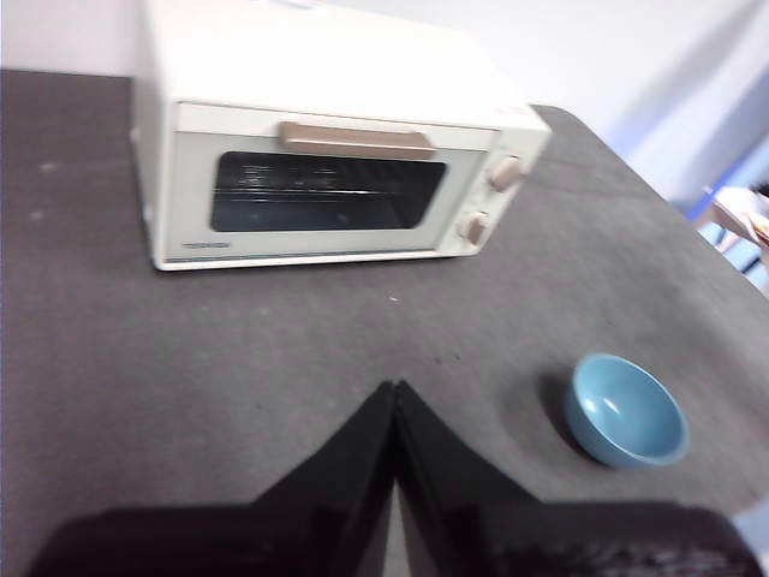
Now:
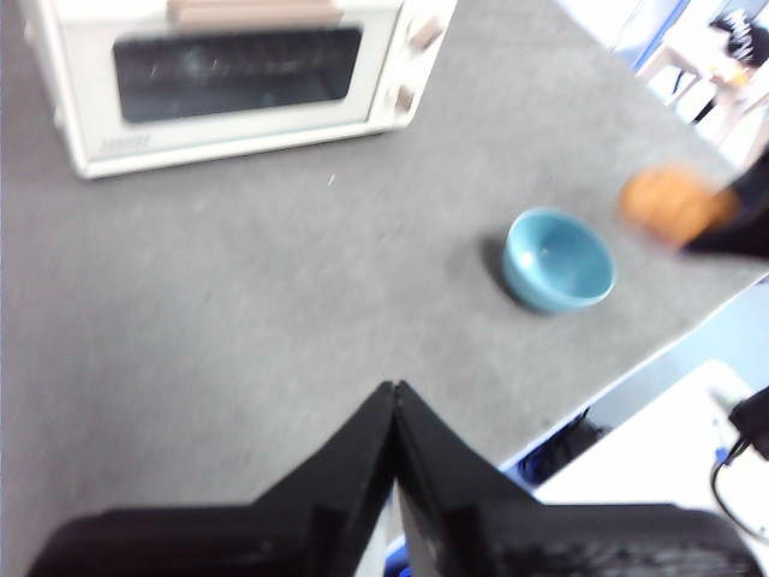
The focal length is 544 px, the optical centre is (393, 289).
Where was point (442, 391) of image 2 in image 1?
hidden
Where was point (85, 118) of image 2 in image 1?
[176, 217]
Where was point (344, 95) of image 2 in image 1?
[416, 223]
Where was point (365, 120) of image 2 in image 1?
[435, 248]
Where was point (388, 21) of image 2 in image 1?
[472, 163]
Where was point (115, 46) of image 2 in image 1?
[221, 159]
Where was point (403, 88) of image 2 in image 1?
[475, 222]
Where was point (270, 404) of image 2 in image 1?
hidden
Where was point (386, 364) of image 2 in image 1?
hidden
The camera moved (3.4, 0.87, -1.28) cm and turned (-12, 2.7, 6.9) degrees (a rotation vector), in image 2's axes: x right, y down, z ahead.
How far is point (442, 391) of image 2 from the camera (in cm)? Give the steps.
In image 1: hidden, so can't triangulate
Estimated depth ≈ 49.9 cm
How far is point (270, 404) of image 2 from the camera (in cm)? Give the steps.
In image 1: hidden, so can't triangulate
Estimated depth ≈ 44.7 cm
